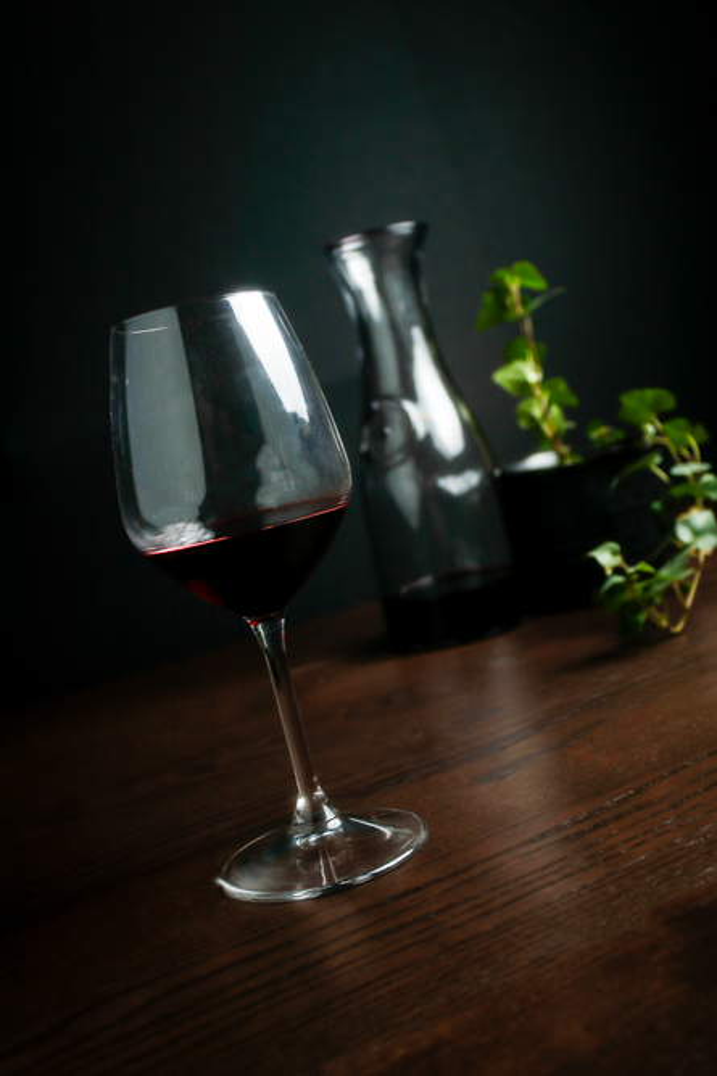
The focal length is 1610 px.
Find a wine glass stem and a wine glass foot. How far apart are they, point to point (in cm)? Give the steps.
Wine glass stem: pixel (292, 722), depth ≈ 62.1 cm
Wine glass foot: pixel (321, 856), depth ≈ 61.0 cm
Difference in the image plane ≈ 5.1 cm
Depth difference = 62.1 - 61.0 = 1.1 cm
Total distance = √(difference in the image plane² + depth difference²) = √(5.1² + 1.1²) = 5.2 cm
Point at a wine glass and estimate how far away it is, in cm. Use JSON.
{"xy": [247, 533], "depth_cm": 60.7}
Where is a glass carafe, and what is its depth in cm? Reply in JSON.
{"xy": [419, 456], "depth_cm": 92.5}
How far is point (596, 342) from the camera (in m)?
1.313
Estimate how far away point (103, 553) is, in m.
1.112
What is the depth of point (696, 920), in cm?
51.6
